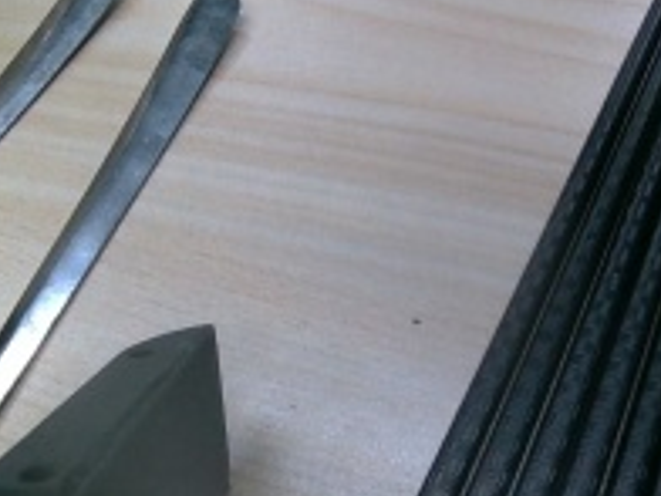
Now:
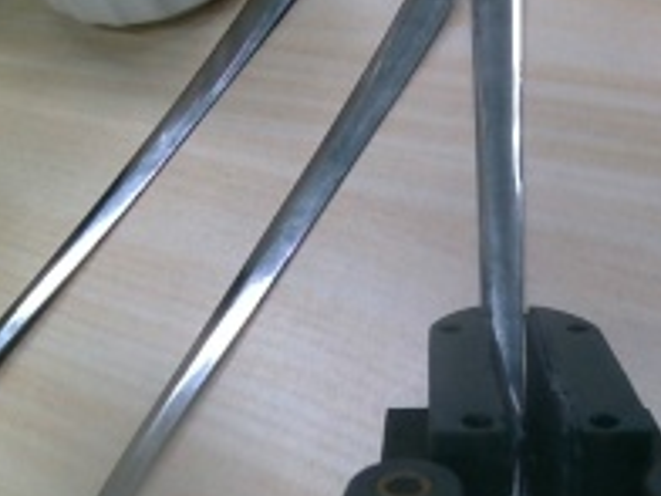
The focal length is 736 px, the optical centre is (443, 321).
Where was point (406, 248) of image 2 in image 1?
[17, 245]
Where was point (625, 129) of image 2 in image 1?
[264, 125]
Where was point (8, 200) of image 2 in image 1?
out of view
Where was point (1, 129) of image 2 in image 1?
out of view
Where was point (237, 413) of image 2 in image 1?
out of view
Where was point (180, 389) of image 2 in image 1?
out of view
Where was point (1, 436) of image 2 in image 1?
out of view
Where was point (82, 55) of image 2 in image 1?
out of view
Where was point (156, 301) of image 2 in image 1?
out of view
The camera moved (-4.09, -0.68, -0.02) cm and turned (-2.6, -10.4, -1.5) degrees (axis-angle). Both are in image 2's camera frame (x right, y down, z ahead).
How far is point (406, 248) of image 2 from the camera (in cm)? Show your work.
In image 1: (17, 245)
Lens distortion: small
With the camera's turn undone = (17, 245) rotated by (2.6, 10.4, 1.5) degrees = (181, 210)
Parallax in x = 181 - 406 = -225 px
Pixels from centre = 181 - 443 = -262 px
Depth = (focal length * move right - pixels from centre * move ahead) / parallax = (736 * (-4.09) - (-262) * (-0.02)) / (-225) = (-3010.24 - 5.24) / (-225) = -3015.48 / (-225) = 13.4 cm
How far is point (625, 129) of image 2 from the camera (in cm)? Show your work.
In image 1: (264, 125)
Lens distortion: small
With the camera's turn undone = (264, 125) rotated by (2.6, 10.4, 1.5) degrees = (405, 92)
Parallax in x = 405 - 625 = -220 px
Pixels from centre = 405 - 443 = -38 px
Depth = (focal length * move right - pixels from centre * move ahead) / parallax = (736 * (-4.09) - (-38) * (-0.02)) / (-220) = (-3010.24 - 0.76) / (-220) = -3011 / (-220) = 13.7 cm
